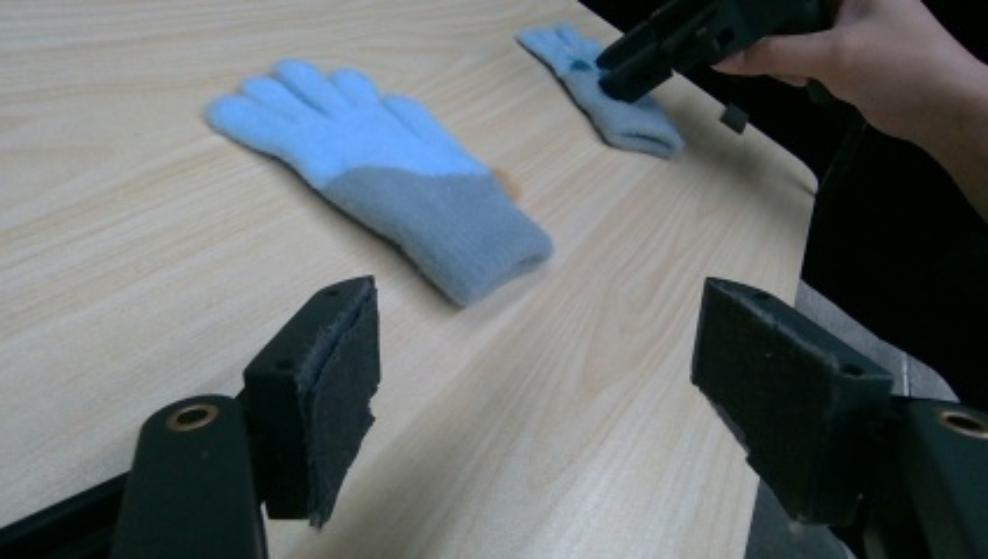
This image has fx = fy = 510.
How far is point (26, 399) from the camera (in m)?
0.112
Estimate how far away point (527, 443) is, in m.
0.155
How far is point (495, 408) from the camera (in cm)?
15.8
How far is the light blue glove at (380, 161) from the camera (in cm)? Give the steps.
Real span ≈ 13.1 cm
Endpoints: (265, 78), (529, 269)
Span in pixels = √((529 - 265)² + (269 - 78)²) = 326 px
Depth = focal length × real span / span in pixels = 510 × 13.1 / 326 = 20.5 cm
